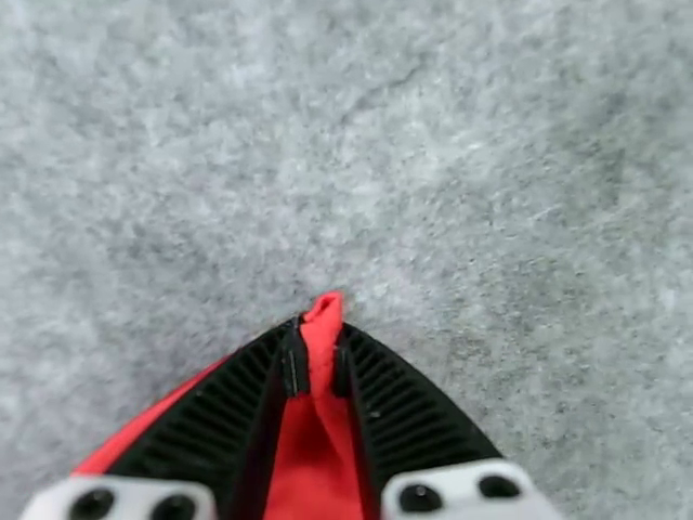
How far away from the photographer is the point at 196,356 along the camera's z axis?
4.69 inches

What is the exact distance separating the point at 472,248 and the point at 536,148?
0.025 metres

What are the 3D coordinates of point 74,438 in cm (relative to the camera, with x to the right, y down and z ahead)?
(-6.7, 4.7, 12.7)

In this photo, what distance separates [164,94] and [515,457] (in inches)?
5.12

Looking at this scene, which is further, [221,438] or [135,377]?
[135,377]

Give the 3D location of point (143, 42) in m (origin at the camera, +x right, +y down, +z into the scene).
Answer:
(-0.035, -0.039, 0.091)

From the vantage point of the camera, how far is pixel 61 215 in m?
0.102

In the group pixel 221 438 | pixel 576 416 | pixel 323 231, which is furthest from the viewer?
pixel 576 416

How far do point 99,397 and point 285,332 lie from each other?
0.164 ft

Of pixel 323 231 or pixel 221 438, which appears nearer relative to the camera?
pixel 221 438

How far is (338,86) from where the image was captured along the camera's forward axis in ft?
0.317

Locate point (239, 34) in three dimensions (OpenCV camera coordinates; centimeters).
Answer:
(-1.7, -4.1, 9.2)

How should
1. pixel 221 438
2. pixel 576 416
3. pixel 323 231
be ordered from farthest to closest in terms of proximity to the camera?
pixel 576 416, pixel 323 231, pixel 221 438

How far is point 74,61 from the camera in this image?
91 mm

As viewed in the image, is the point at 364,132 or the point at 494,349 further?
the point at 494,349

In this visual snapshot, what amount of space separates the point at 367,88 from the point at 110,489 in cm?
8.2

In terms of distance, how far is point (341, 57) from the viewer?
0.311 feet

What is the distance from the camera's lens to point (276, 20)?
0.299ft

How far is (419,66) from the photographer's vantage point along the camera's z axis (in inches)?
3.78

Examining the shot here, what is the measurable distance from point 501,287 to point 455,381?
0.094 feet

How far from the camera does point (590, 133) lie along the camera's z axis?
0.104 meters

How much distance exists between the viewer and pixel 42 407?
0.402ft

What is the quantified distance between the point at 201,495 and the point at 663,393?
0.125 meters
